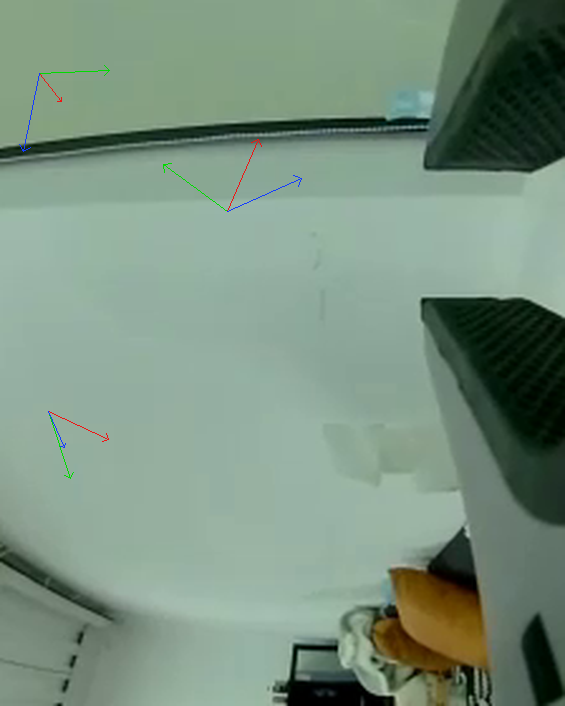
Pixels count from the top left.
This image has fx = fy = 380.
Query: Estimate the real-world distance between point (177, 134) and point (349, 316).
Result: 320 mm
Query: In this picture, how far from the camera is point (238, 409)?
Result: 566 mm
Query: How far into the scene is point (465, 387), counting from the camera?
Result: 87 mm
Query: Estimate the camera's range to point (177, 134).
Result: 425 mm
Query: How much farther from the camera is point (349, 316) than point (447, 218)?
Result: 93 mm
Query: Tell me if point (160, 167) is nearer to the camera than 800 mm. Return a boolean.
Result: True
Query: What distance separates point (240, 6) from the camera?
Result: 306 mm
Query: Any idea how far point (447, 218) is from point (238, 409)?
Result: 381 mm
